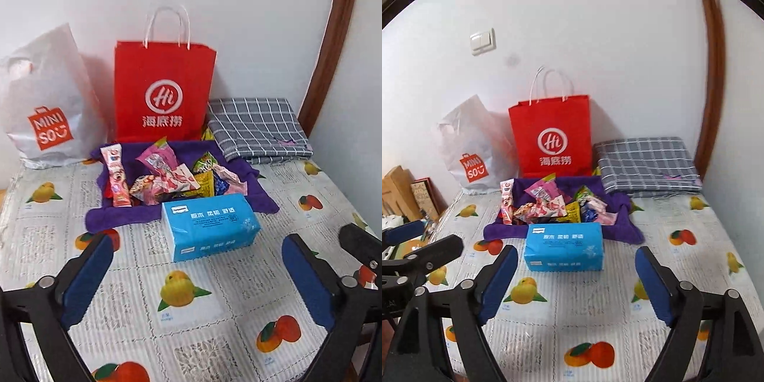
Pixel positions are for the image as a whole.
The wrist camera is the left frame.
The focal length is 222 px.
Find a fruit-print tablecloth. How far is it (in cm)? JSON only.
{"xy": [180, 302], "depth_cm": 29.3}
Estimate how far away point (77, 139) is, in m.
0.442
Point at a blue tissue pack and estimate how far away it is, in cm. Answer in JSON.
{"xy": [210, 224], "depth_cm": 34.7}
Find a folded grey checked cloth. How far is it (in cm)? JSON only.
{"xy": [256, 129], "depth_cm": 63.9}
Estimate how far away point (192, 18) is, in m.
0.468
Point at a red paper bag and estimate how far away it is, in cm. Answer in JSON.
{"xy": [164, 93], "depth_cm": 47.4}
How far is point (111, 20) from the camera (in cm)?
40.7
